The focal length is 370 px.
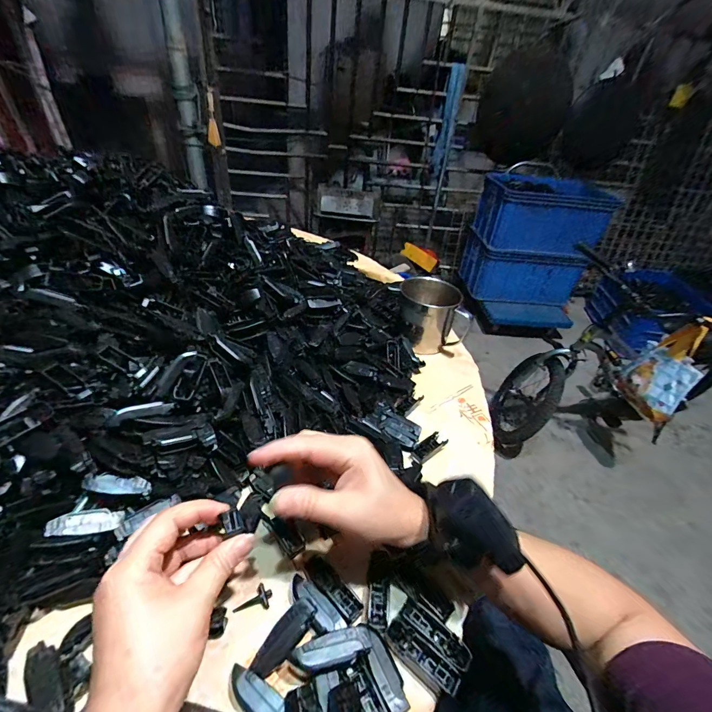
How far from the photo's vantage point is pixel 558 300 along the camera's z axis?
216.7cm

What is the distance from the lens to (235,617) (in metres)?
0.280

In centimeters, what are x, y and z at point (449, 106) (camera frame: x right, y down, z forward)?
(56.3, -150.4, 223.9)

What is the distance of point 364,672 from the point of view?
25.4 cm

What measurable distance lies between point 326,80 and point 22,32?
1536mm

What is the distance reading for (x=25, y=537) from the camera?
0.849 ft

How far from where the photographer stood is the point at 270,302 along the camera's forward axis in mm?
473

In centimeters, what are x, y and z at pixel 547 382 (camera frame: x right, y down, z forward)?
(71.0, 9.7, 137.7)

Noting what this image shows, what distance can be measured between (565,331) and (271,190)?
2.170 meters

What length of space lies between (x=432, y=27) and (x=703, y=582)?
8.820 ft

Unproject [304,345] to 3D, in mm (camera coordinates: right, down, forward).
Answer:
(-65, -13, 465)

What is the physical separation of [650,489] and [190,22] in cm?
282.2

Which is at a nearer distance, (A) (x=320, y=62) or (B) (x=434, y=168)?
(A) (x=320, y=62)

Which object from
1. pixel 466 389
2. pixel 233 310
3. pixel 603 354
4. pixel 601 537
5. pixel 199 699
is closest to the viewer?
pixel 199 699

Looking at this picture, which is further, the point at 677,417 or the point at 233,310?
the point at 677,417

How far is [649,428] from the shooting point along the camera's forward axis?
1.672 metres

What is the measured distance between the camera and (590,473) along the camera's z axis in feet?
4.745

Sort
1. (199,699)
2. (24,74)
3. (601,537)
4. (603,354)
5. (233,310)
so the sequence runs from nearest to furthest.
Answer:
(199,699)
(233,310)
(601,537)
(603,354)
(24,74)

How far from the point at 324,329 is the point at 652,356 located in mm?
1281

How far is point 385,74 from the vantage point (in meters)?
2.243

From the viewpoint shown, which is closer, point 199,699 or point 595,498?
point 199,699

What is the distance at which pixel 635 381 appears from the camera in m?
1.232

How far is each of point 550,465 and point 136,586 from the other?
157.1cm
